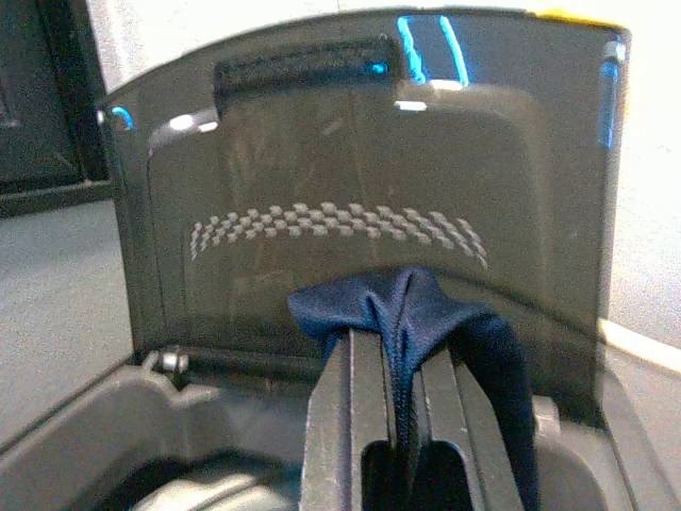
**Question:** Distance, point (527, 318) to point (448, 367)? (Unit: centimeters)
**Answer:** Best guess: 23.7 cm.

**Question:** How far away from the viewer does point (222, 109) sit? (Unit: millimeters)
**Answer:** Around 354 mm.

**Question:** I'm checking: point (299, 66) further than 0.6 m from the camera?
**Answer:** No

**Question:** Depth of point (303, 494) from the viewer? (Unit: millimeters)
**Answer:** It's about 60 mm away.

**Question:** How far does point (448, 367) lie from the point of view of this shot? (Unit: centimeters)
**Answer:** The depth is 7.8 cm.

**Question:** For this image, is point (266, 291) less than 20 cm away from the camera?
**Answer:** No

